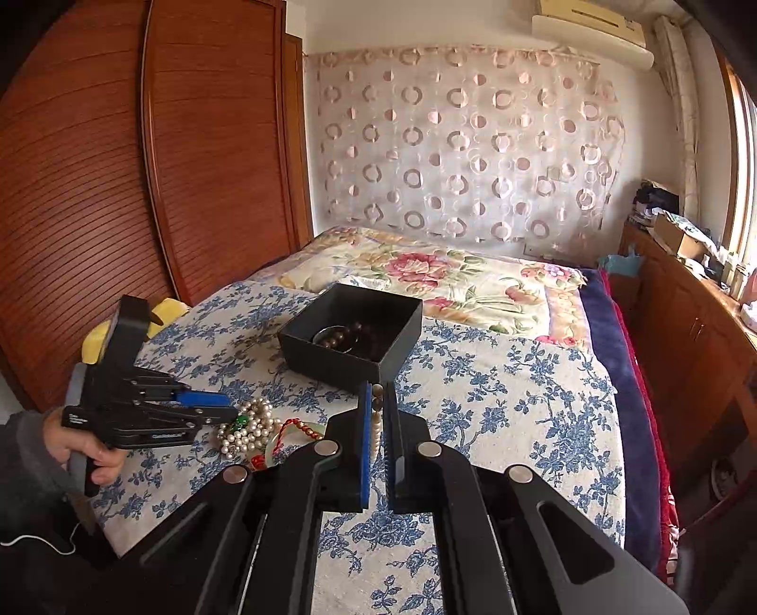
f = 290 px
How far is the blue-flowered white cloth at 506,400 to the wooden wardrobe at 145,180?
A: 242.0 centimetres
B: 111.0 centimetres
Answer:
B: 111.0 centimetres
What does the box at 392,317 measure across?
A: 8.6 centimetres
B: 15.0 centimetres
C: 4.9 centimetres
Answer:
B: 15.0 centimetres
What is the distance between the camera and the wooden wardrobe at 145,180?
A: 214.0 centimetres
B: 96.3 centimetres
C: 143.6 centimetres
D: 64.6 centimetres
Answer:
D: 64.6 centimetres
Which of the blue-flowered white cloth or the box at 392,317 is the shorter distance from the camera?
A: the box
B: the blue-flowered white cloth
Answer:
B: the blue-flowered white cloth
